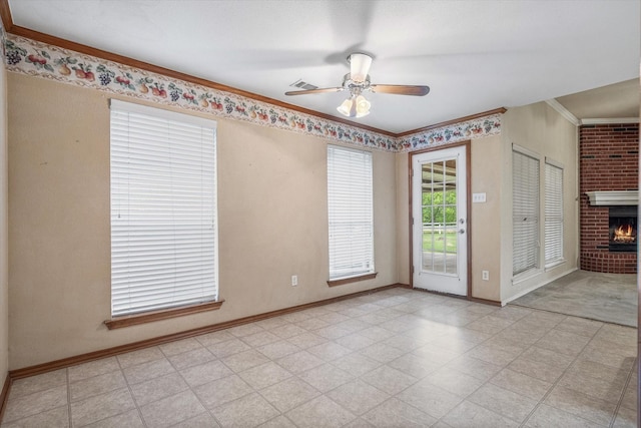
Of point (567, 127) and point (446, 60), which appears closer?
point (446, 60)

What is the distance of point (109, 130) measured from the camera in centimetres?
261

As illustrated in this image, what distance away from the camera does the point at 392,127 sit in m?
4.75

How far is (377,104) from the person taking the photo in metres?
3.77

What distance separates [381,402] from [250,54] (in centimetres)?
269

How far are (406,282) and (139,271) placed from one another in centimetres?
371

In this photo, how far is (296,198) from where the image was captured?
3.83 metres

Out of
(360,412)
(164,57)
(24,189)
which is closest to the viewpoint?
(360,412)

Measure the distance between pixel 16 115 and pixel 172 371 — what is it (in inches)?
82.9

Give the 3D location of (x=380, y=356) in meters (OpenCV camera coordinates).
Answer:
(0.48, 1.14, 2.58)

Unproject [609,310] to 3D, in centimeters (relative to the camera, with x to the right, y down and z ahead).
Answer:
(331, 110, 368)

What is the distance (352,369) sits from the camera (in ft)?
7.79

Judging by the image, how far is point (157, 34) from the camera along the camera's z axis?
91.2 inches

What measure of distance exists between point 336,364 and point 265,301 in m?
1.31

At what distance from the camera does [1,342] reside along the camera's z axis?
2.00m

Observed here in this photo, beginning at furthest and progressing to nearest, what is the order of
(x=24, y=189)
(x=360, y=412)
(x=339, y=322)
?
(x=339, y=322) > (x=24, y=189) > (x=360, y=412)

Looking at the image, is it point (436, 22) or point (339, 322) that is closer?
point (436, 22)

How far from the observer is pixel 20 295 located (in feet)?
7.33

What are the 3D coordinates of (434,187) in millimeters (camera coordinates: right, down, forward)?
(1642, -376, 4645)

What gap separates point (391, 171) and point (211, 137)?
113 inches

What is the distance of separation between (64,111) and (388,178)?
395cm

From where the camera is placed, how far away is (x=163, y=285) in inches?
112

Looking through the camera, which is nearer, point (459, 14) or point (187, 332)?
point (459, 14)
